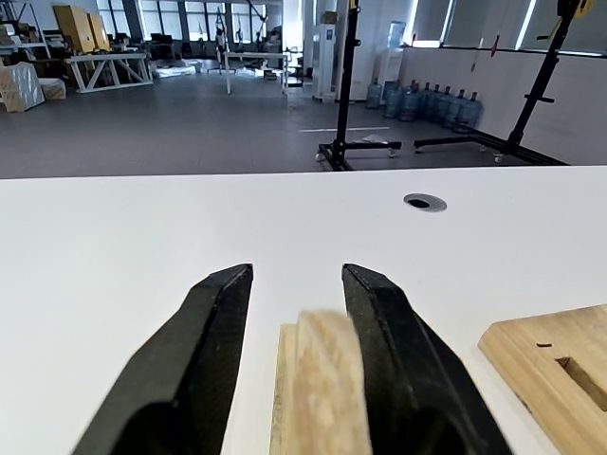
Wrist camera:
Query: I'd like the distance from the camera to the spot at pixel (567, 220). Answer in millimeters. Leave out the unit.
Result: 387
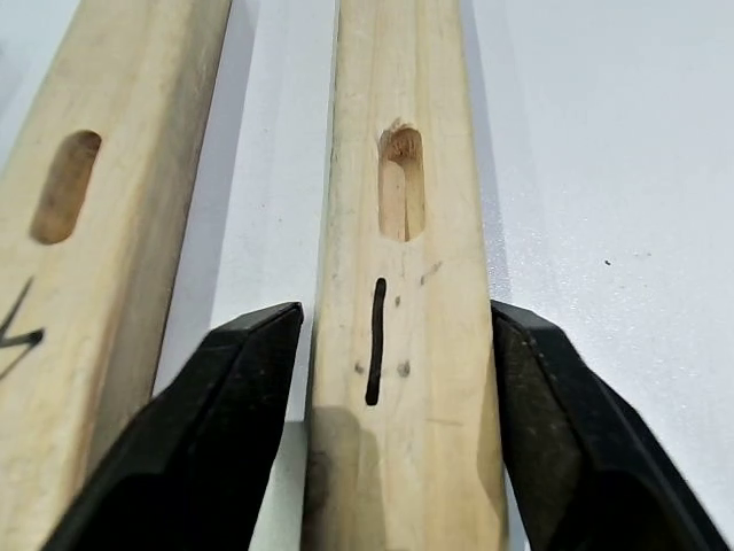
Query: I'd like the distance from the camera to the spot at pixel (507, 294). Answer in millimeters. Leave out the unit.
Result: 109
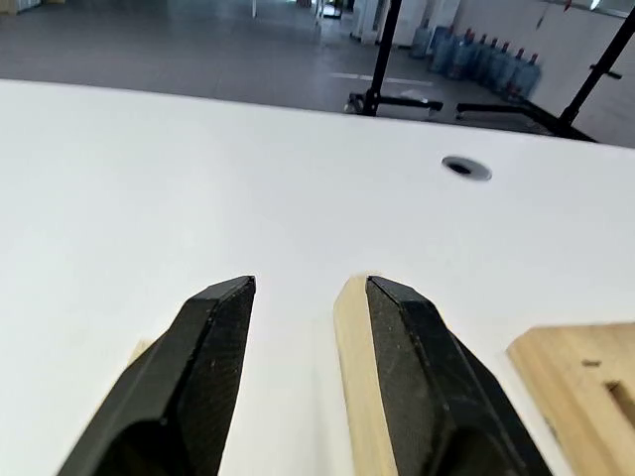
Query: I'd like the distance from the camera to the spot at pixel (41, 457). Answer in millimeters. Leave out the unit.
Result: 120
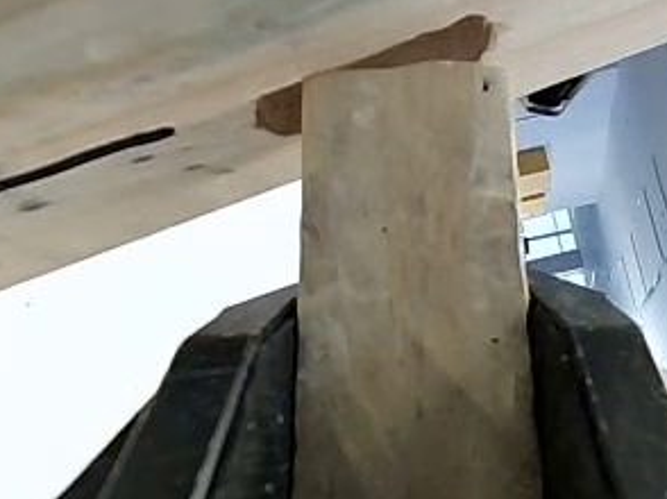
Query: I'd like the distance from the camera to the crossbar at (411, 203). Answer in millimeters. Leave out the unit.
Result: 87
